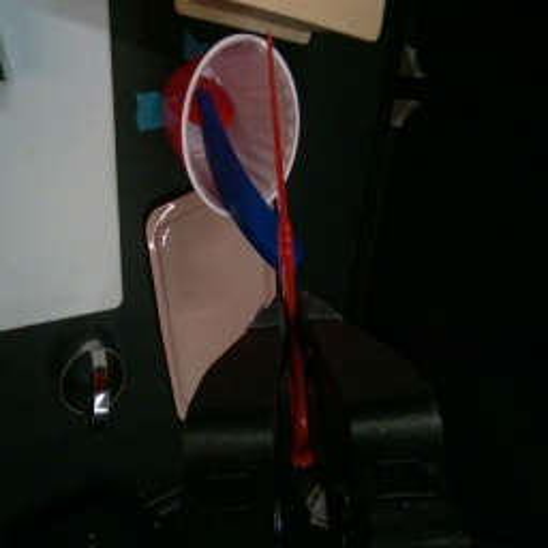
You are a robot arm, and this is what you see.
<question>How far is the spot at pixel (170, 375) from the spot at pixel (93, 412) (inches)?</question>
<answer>Estimated: 4.5 inches.</answer>
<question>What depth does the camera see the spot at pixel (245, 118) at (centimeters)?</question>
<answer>Estimated at 31.3 centimeters.</answer>
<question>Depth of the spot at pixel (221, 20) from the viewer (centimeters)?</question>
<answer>The depth is 28.8 centimeters.</answer>
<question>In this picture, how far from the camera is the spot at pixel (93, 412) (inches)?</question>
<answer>Roughly 11.6 inches.</answer>
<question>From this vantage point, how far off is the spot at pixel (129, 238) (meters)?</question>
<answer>Depth: 0.333 meters.</answer>
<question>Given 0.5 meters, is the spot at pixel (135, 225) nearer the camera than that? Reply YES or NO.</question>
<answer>YES</answer>
